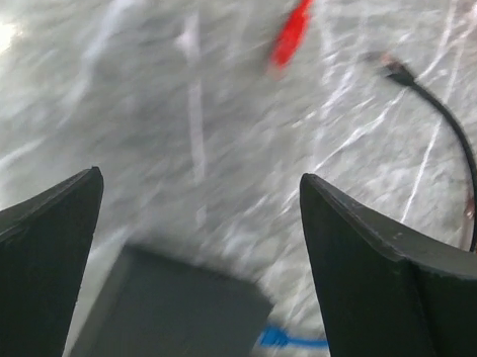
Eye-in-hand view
Operator: In the camera image, does the loose red plug @ (288, 45) fail to be on the gripper's left? Answer in JSON.
Robot: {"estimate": "yes"}
Operator: Which piece, left or right, would the loose red plug @ (288, 45) land in if the picture were sliced top to bottom at a point between the loose red plug @ (288, 45) and the loose black plug @ (391, 68)? Answer in JSON.
Robot: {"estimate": "left"}
Operator: Which half of a non-mirrored copy of this photo contains the loose black plug @ (391, 68), left or right? Answer in JSON.
Robot: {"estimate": "right"}
